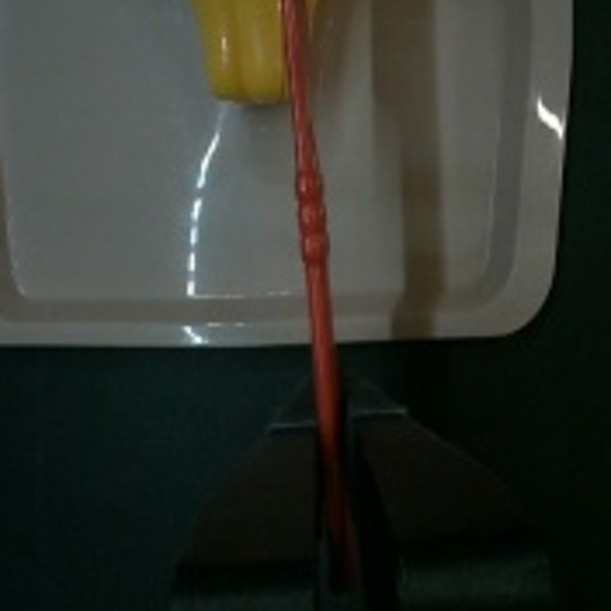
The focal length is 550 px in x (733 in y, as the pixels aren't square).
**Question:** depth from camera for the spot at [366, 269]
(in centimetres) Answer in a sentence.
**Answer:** The depth is 17.7 cm.

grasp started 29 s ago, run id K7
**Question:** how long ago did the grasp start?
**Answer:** 29 s ago

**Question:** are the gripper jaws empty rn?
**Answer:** no, holding something red

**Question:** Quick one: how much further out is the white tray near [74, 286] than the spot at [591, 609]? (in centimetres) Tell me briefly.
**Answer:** Looks like 3.0 cm.

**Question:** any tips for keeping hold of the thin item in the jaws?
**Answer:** grip firmly, avoid twisting

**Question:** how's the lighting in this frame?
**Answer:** It's dim overall, with a few bright glare spots on the tray.

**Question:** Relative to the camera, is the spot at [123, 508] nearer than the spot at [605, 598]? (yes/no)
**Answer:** no

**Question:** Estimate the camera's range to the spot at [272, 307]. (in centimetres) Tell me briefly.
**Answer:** 18.2 cm or so.

